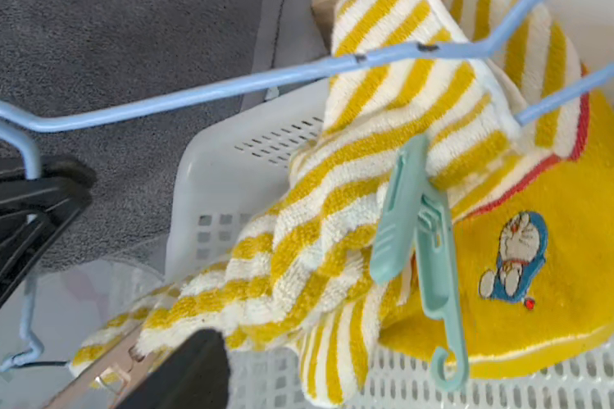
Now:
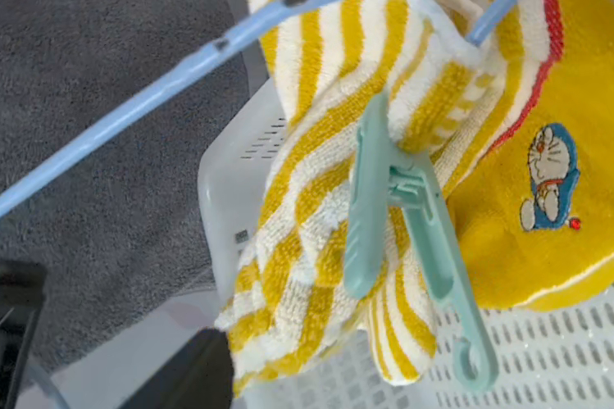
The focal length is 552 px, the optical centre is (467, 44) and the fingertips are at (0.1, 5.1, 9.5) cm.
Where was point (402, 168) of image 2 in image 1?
[429, 198]
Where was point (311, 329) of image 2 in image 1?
[299, 307]
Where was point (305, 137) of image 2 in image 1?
[348, 147]
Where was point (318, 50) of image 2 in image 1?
[378, 81]
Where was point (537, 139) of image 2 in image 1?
[513, 220]
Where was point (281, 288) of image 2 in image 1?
[287, 264]
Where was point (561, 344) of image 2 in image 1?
out of view
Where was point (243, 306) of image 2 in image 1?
[237, 271]
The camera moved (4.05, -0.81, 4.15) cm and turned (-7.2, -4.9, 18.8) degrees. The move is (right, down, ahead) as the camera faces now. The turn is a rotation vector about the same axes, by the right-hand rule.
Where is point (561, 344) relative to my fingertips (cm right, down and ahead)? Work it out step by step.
Same point in image 1: out of view, so can't triangulate
Depth ~ 29.8 cm
Right of the camera ~ 5.1 cm
Down from the camera ~ 15.2 cm
Offset = (right, down, depth) - fingertips = (5.1, 15.2, 29.8) - (0.1, 5.1, 9.5) = (5.0, 10.1, 20.3) cm
Would closing now pinch that exact spot? no
